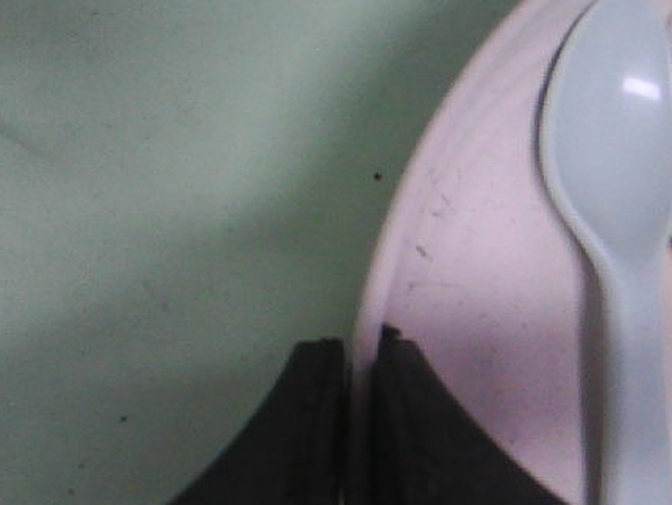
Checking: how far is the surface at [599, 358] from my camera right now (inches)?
6.4 inches
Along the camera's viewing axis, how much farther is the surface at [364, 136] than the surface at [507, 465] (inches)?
2.8 inches
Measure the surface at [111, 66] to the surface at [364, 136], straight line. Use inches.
2.0 inches
